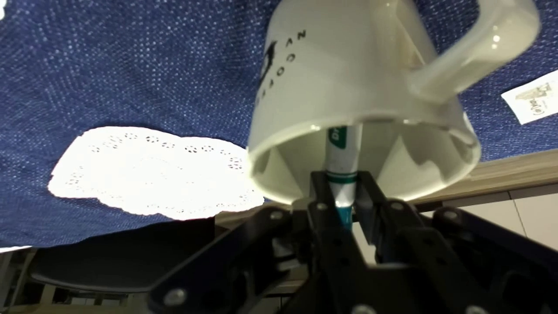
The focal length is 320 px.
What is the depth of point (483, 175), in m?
2.21
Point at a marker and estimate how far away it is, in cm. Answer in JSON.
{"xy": [343, 157], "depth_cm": 15.2}
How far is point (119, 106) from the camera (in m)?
0.23
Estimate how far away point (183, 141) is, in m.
0.27
